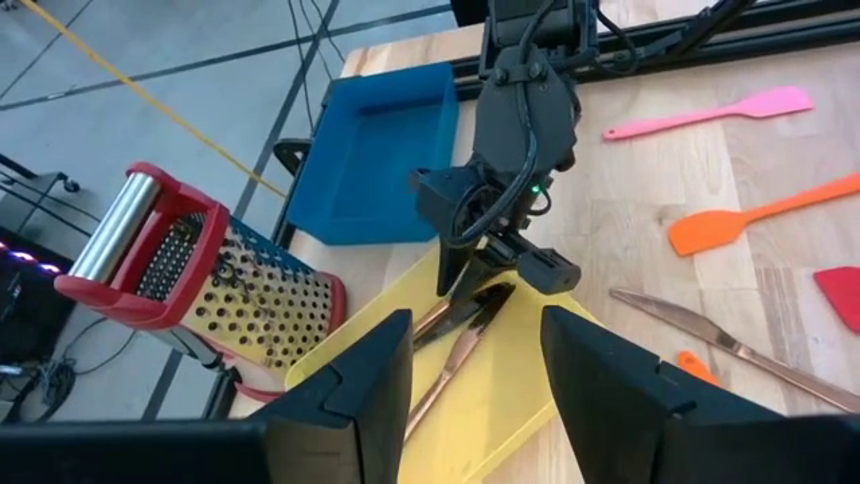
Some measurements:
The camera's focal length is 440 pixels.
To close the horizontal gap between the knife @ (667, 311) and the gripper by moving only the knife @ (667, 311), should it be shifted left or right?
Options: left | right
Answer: left
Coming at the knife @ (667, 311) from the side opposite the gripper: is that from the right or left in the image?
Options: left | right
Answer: right
